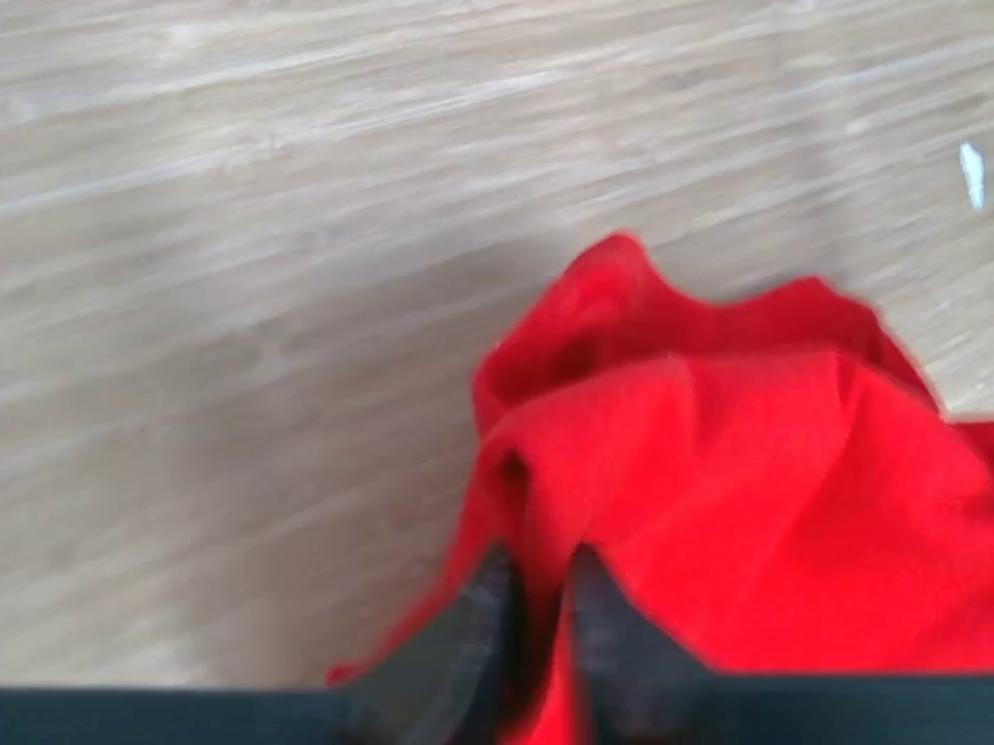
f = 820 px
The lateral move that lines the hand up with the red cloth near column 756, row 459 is 0.051 meters right.
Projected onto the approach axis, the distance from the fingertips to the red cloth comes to 0.043 meters.
